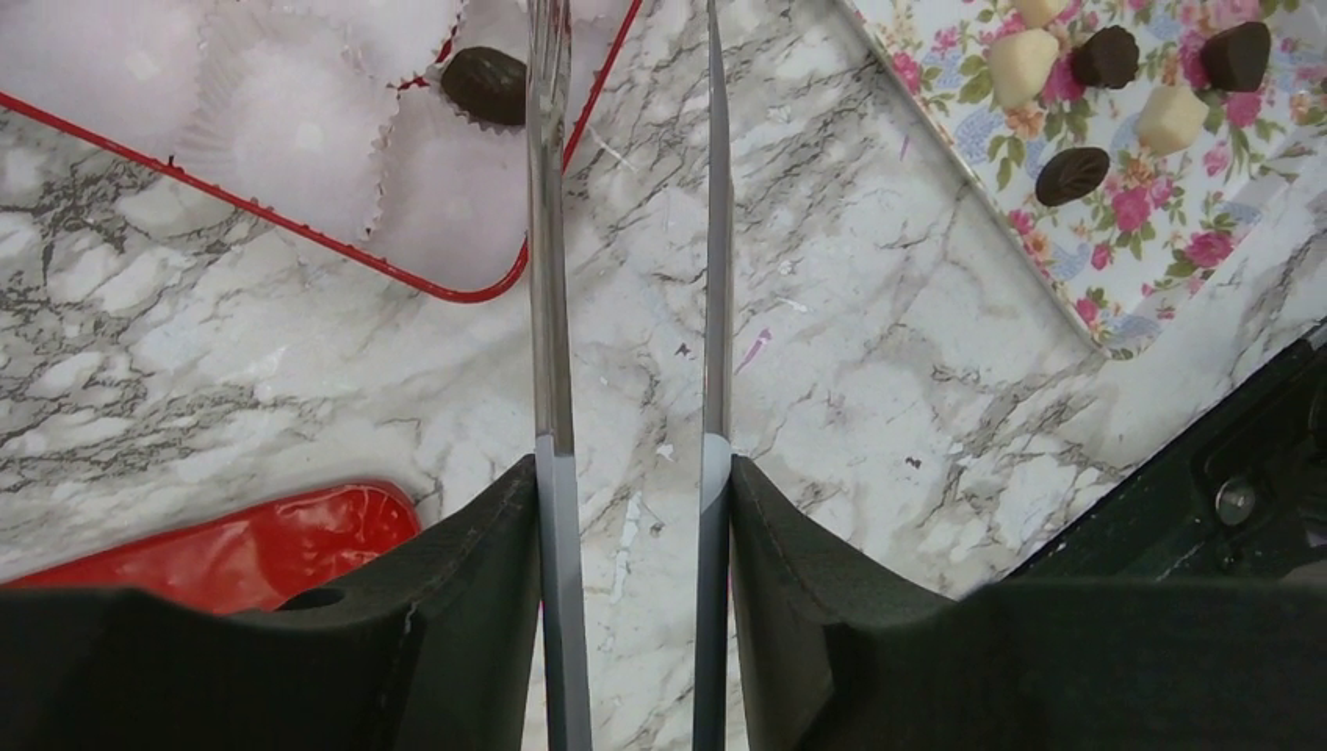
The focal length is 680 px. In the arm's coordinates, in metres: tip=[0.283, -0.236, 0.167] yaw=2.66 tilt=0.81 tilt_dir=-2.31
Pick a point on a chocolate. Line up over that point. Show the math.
Chocolate: at (1075, 171)
Spot straight below the gripper: (559, 395)
Error right in the image ≈ 0.249 m
Error up in the image ≈ 0.104 m
Image right, in the arm's axes = (cos(yaw), sin(yaw)) = (cos(2.66), sin(2.66)) = (-0.886, 0.463)
Image up, in the arm's axes = (-sin(yaw), cos(yaw)) = (-0.463, -0.886)
Move = error right · image right + error up · image up = 0.249 · (-0.886, 0.463) + 0.104 · (-0.463, -0.886) = (-0.269, 0.023) m
Target = tip + move = (0.283, -0.236) + (-0.269, 0.023) = (0.014, -0.213) m
Length of the move = √((-0.269)² + 0.023²) = 0.270 m
Lined up before moving (within 0.02 m)? 0.270 ≥ 0.02, so no
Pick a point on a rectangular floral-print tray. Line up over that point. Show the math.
Rectangular floral-print tray: at (1125, 249)
Spot straight below the gripper: (559, 395)
Error right in the image ≈ 0.301 m
Error up in the image ≈ 0.069 m
Image right, in the arm's axes = (cos(yaw), sin(yaw)) = (cos(2.66), sin(2.66)) = (-0.886, 0.463)
Image up, in the arm's axes = (-sin(yaw), cos(yaw)) = (-0.463, -0.886)
Move = error right · image right + error up · image up = 0.301 · (-0.886, 0.463) + 0.069 · (-0.463, -0.886) = (-0.299, 0.078) m
Target = tip + move = (0.283, -0.236) + (-0.299, 0.078) = (-0.016, -0.158) m
Length of the move = √((-0.299)² + 0.078²) = 0.309 m
Lined up before moving (within 0.02 m)? 0.309 ≥ 0.02, so no
